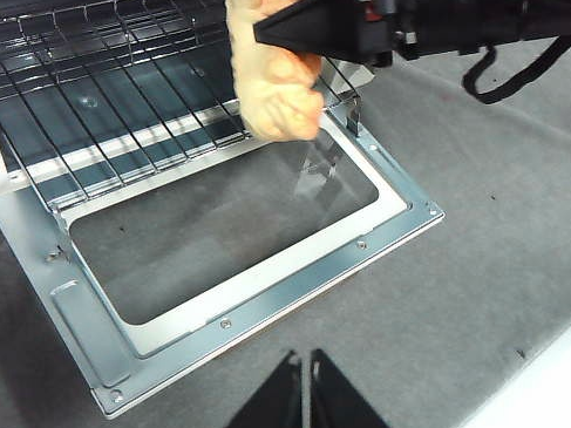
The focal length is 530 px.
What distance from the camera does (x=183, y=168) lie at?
0.431 meters

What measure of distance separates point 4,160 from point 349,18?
23.1 centimetres

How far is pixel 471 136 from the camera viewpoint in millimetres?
562

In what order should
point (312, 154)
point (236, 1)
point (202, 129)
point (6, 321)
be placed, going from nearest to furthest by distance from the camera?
point (236, 1) < point (6, 321) < point (202, 129) < point (312, 154)

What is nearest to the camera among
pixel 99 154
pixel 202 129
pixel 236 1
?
pixel 236 1

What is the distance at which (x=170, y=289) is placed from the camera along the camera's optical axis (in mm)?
386

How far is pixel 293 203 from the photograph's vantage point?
45.6 centimetres

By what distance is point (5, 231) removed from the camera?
0.338 m

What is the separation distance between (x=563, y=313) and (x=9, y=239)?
0.434m

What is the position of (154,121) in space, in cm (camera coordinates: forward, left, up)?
(42.3, 10.2, 7.2)

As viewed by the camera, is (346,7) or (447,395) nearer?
(346,7)

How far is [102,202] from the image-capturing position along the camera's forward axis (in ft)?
1.249

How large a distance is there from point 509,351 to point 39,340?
0.347 m

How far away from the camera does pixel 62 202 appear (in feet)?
1.185

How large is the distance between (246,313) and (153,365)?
6.6 centimetres

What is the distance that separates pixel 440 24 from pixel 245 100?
4.54 inches

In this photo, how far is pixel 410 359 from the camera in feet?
1.302

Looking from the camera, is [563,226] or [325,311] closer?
[325,311]

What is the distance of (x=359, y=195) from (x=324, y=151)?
55mm

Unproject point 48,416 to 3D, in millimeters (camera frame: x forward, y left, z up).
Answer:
(322, 142, -122)

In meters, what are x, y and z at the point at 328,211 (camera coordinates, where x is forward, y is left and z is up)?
(0.460, -0.038, 0.002)

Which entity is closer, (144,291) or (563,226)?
(144,291)

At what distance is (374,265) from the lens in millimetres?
440
